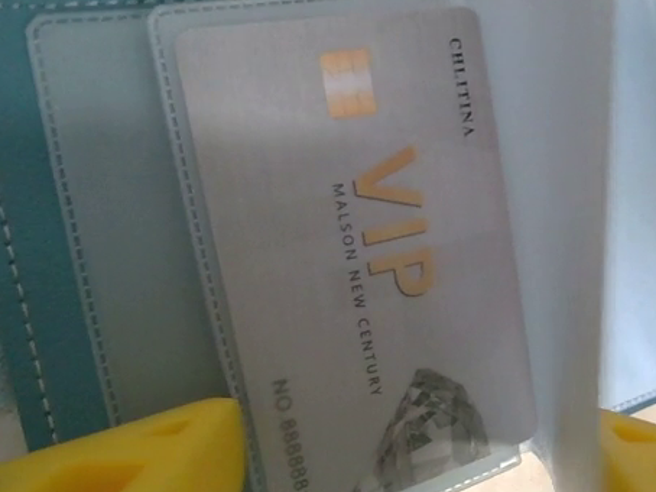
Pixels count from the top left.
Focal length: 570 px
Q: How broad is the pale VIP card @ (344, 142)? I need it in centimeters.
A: about 5.7 centimeters
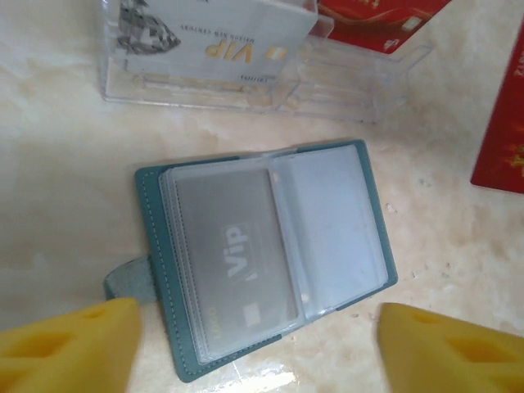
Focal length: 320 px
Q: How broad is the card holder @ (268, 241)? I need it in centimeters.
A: about 9.8 centimeters
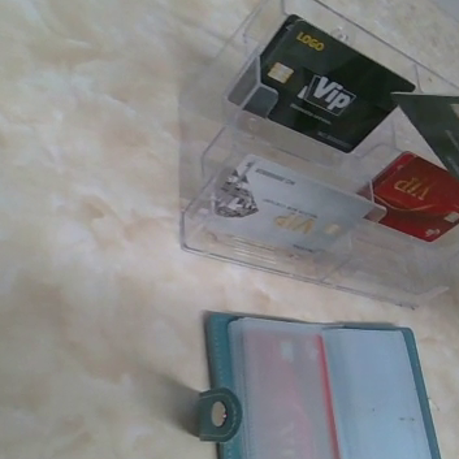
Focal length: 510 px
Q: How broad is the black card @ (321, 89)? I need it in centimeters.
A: about 5.1 centimeters
